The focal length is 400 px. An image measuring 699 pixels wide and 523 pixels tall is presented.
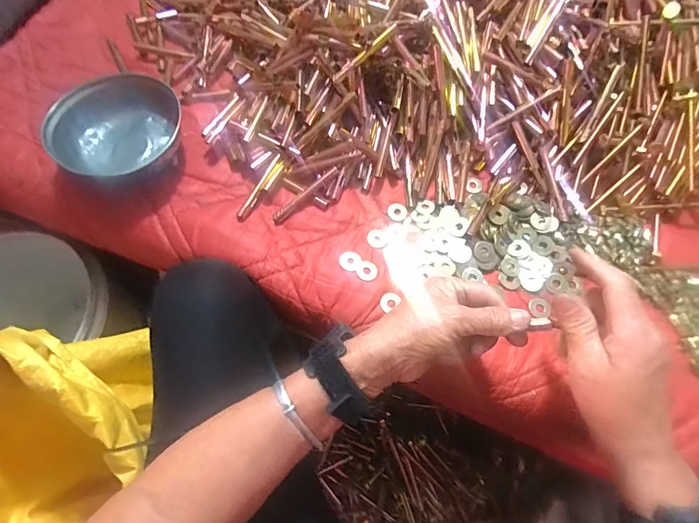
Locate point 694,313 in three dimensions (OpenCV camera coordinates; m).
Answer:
(0.349, 0.052, 0.401)

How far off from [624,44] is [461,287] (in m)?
0.364

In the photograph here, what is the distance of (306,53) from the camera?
18.17 inches

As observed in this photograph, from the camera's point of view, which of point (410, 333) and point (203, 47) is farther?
point (203, 47)

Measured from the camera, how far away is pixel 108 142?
18.79 inches

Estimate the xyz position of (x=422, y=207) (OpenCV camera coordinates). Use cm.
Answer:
(8.3, -6.2, 45.3)

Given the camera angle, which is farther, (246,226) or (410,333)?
(246,226)

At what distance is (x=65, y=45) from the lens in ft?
1.830

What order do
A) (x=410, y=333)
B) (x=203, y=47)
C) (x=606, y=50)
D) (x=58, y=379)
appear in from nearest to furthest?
1. (x=410, y=333)
2. (x=58, y=379)
3. (x=606, y=50)
4. (x=203, y=47)

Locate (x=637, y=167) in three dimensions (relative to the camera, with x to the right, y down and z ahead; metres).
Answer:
(0.319, -0.104, 0.438)

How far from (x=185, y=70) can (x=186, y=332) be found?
35.5 centimetres

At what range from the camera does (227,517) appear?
279 mm

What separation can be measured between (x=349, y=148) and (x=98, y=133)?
300 mm

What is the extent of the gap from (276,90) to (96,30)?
12.41 inches

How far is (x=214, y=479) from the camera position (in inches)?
10.84

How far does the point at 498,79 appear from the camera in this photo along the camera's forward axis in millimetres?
459

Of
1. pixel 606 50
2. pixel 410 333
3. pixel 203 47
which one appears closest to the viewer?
pixel 410 333

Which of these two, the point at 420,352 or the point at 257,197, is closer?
the point at 420,352

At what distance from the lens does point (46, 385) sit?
1.190 ft

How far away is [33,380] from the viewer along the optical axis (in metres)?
0.361

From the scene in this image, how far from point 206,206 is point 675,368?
0.505 m

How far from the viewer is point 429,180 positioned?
461 millimetres

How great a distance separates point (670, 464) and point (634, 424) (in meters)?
0.031
